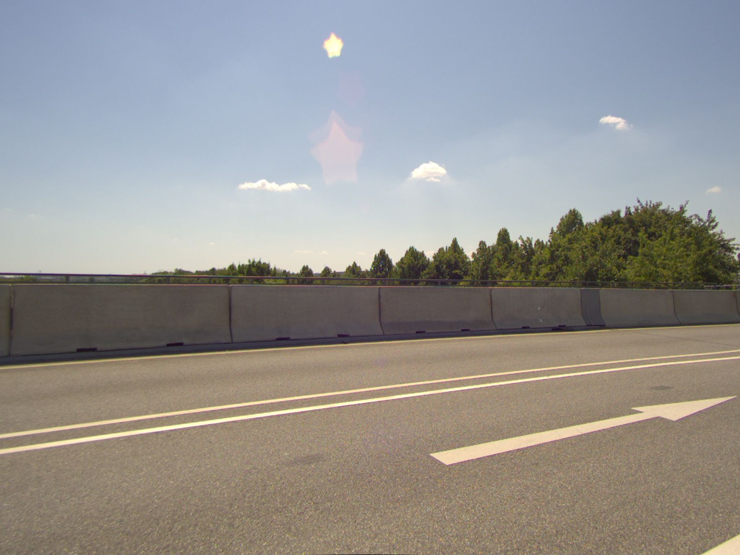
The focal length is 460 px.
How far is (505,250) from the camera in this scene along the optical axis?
52689mm

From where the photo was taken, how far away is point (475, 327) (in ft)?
39.7

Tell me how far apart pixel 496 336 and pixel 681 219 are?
2588 cm

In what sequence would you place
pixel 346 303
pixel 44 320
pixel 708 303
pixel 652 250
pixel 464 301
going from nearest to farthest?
pixel 44 320, pixel 346 303, pixel 464 301, pixel 708 303, pixel 652 250

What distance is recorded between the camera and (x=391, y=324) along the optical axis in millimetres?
10980

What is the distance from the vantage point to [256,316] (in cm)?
952

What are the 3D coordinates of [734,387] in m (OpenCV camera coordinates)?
(5.11, 1.48, 6.35)

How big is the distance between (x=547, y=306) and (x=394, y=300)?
5242 millimetres

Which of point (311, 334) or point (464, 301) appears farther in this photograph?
point (464, 301)

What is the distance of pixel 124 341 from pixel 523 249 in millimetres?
42347

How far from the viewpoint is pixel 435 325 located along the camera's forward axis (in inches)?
456

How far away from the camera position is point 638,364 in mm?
7761

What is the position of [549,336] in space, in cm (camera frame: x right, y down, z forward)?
(431, 137, 1093)

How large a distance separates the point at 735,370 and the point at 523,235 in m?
39.0

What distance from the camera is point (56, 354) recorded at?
300 inches

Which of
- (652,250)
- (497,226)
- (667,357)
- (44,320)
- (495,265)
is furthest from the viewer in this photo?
(497,226)

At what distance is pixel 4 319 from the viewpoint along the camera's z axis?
745cm

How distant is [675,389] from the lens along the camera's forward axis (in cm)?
615

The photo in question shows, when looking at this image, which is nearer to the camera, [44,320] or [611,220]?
[44,320]

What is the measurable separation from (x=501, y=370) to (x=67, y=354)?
7089mm

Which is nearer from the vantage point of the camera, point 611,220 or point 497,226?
point 611,220

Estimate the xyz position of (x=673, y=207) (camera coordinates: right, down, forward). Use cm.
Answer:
(2034, -447, 3046)

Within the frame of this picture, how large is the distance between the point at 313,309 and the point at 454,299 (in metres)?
4.01
